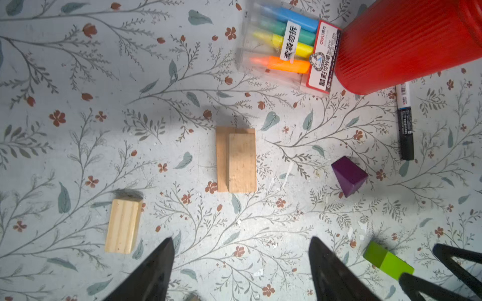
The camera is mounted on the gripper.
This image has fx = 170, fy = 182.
[request] From the wrist camera's view, on which side of the gripper, left or right, could another object sit while sharing the purple block at <352, 176>'s side?
[reply] right
[request] If each half of the frame held a separate inventory, which half's inventory, left or right, would contain the lime green block at <377, 255>?
[reply] right
[request] If the camera turned away from the tan wood block at <126, 208> by mistake, from which edge of the view would the tan wood block at <126, 208> leave, left or right?
[reply] left
[request] Reading the picture like a line of English text, which of the tan wood block at <126, 208> or the lime green block at <377, 255> would you reach last?
[reply] the lime green block
[request] For the purple block at <352, 176> to come early in a sideways sweep across the picture, which side should the sweep start on, left or right?
[reply] right
